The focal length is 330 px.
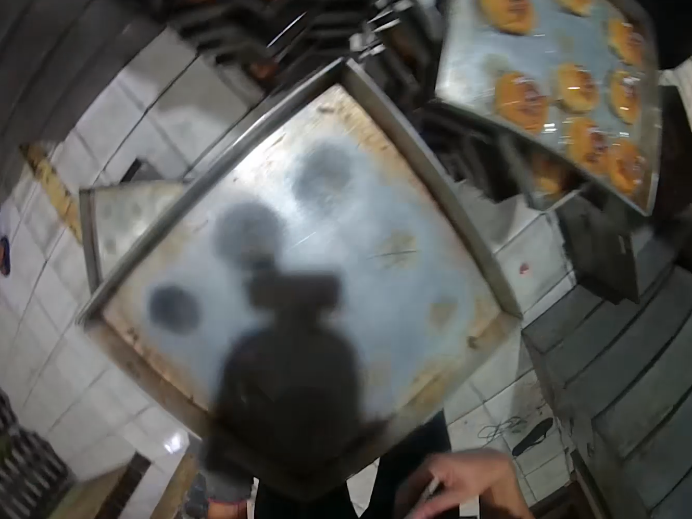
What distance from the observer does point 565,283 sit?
1.086m

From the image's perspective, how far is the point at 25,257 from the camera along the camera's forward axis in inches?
39.80

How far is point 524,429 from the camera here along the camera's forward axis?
4.372ft

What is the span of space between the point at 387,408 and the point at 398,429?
3.9cm

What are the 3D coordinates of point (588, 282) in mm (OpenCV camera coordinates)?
(1147, 91, 1198)

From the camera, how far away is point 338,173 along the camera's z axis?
392mm

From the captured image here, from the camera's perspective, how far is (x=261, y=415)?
39.5 cm

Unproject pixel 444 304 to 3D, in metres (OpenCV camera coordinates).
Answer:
(0.149, 0.065, 0.469)

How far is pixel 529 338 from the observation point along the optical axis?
1.075m

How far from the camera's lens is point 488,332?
1.558 feet

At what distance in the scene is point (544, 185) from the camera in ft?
1.469

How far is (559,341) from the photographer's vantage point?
936mm

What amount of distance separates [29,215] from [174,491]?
54.19 inches

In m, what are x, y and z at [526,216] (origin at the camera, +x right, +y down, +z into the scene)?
(0.648, -0.154, 1.017)
